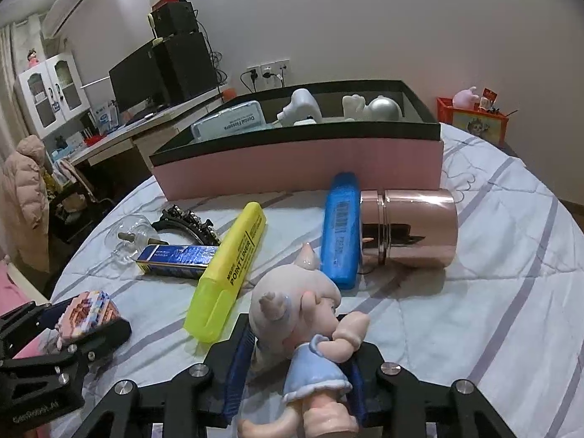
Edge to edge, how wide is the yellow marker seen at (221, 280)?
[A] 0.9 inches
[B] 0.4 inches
[A]
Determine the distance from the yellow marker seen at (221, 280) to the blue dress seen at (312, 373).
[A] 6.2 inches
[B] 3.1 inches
[B]
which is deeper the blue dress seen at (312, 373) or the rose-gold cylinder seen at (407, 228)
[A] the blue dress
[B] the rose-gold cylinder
[B]
